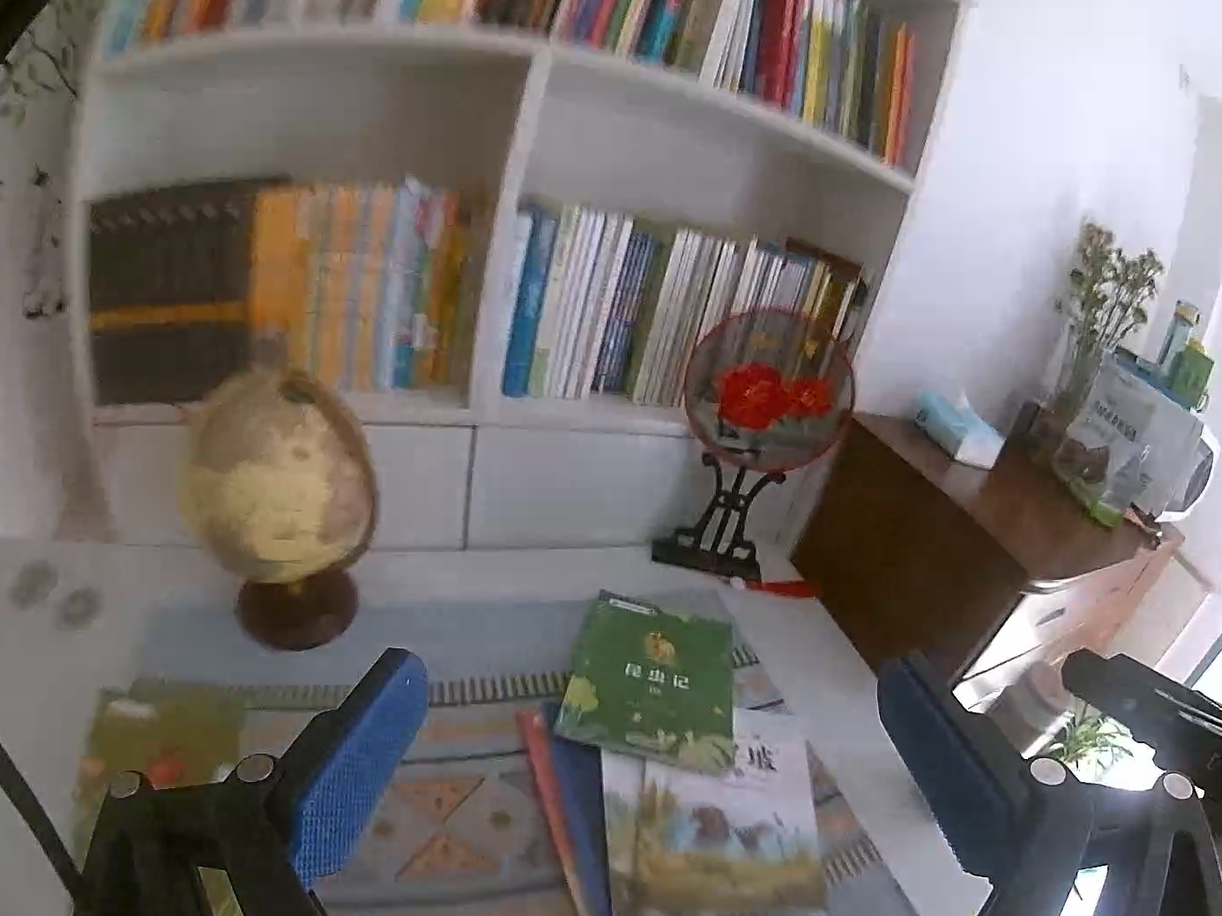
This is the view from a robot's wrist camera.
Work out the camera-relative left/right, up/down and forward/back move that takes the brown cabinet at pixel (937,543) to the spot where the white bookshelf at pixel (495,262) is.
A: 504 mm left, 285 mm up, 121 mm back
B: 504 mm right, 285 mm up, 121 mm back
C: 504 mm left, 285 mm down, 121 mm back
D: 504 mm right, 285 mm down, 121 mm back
A: 504 mm left, 285 mm up, 121 mm back
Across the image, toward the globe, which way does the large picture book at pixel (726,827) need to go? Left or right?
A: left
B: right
A: left
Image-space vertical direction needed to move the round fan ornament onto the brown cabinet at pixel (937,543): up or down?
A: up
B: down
B: down
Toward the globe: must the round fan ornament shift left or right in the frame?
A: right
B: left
B: left
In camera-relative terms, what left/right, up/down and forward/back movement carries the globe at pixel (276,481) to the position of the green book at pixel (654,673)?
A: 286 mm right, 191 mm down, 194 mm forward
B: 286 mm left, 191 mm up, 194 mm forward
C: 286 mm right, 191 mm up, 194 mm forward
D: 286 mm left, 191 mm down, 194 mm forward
A: 286 mm right, 191 mm down, 194 mm forward
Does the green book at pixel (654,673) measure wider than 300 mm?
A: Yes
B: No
B: No
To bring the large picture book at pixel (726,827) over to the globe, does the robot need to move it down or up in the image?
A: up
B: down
A: up
